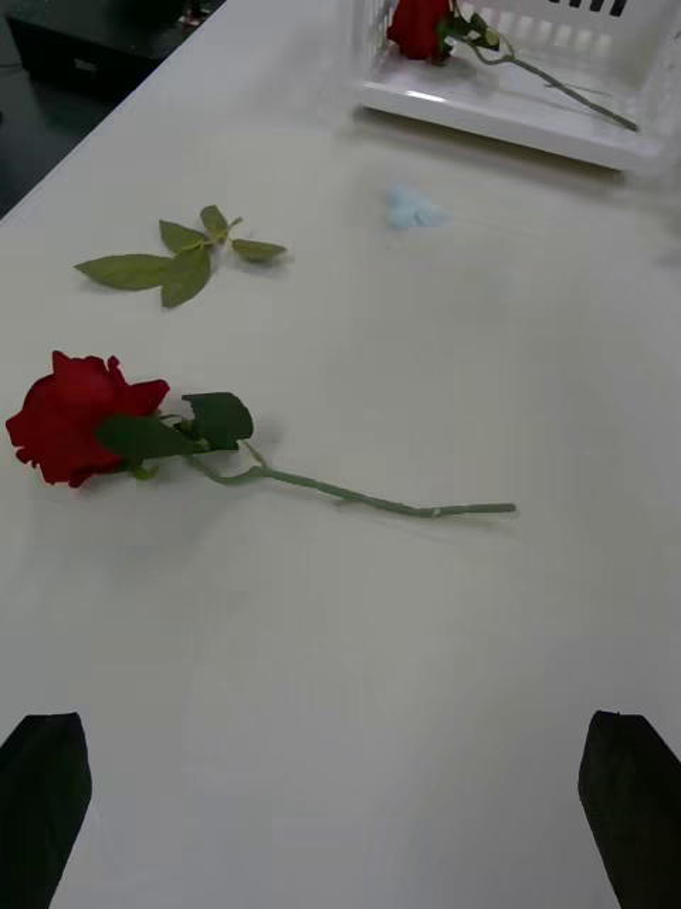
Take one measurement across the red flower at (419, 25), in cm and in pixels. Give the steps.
True span ≈ 5.0 cm
Opposite edges: (394, 18), (436, 31)
Apparent span = √((436 - 394)² + (31 - 18)²) = 44 px
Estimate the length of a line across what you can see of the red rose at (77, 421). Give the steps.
True span ≈ 7.8 cm
Opposite edges: (44, 475), (117, 359)
Apparent span = √((117 - 44)² + (475 - 359)²) = 137 px
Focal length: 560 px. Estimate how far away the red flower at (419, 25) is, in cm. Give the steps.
Distance = focal length · true span / apparent span = 560 · 5.0 / 44 = 63.6 cm
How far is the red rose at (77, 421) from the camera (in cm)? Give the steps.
Distance = focal length · true span / apparent span = 560 · 7.8 / 137 = 31.9 cm
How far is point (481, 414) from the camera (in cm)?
40.7
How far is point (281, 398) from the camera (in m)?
0.398
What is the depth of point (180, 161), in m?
0.534
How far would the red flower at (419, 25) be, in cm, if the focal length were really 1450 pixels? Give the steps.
Distance = focal length · true span / apparent span = 1450 · 5.0 / 44 = 164.8 cm
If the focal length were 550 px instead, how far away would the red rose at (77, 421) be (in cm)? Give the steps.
Distance = focal length · true span / apparent span = 550 · 7.8 / 137 = 31.3 cm
